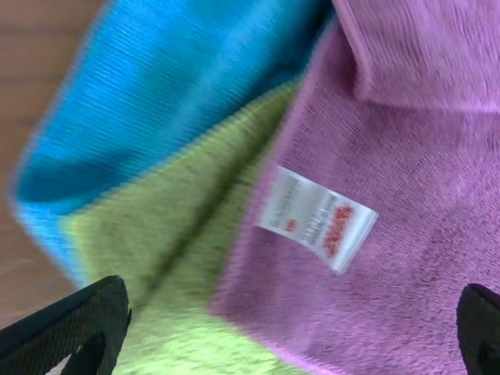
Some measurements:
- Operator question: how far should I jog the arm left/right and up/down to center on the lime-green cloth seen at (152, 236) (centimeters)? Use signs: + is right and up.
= (-4.4, +0.8)
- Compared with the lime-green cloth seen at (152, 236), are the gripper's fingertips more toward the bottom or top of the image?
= bottom
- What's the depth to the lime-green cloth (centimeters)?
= 11.3
